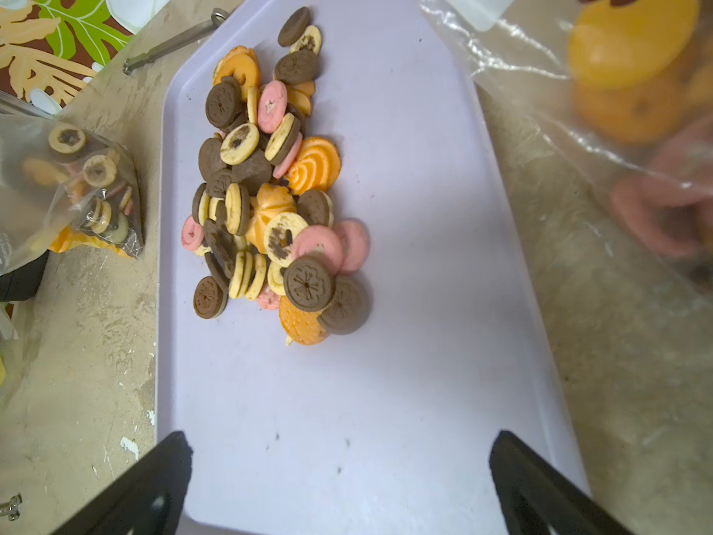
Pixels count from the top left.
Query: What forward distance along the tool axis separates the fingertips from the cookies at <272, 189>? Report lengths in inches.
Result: Roughly 5.3 inches
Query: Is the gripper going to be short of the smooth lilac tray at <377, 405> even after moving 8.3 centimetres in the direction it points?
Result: No
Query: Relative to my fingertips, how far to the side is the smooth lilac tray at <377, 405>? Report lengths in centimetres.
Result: 1.9 centimetres to the right
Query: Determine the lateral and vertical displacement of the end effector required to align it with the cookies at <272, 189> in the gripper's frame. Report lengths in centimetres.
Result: 4.4 centimetres to the left; 4.5 centimetres up
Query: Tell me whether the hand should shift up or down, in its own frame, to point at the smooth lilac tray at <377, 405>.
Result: Down
